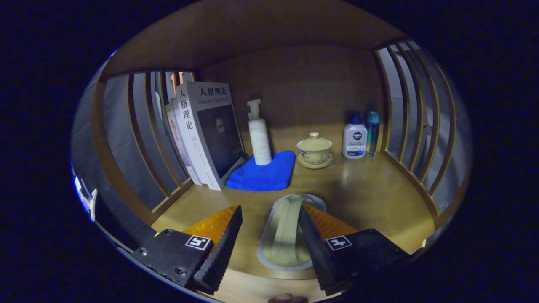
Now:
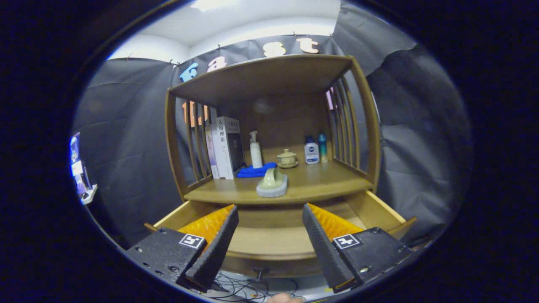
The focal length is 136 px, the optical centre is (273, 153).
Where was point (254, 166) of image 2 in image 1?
[257, 161]
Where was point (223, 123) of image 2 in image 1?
[186, 96]
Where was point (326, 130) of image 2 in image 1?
[379, 105]
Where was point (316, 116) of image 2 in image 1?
[364, 81]
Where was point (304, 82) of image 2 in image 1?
[349, 21]
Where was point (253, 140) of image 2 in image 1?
[254, 116]
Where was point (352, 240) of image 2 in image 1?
on the gripper
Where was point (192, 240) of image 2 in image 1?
on the gripper
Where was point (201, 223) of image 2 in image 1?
on the gripper
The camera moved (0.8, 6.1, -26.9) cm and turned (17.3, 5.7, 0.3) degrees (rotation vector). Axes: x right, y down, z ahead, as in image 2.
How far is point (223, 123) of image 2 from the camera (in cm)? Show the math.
Match in image 1: (186, 96)
Lens distortion: too large to triangulate
Depth by eye ≈ 46.7 cm
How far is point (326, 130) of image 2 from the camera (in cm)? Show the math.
Match in image 1: (379, 105)
Lens distortion: too large to triangulate
Depth by eye ≈ 58.9 cm
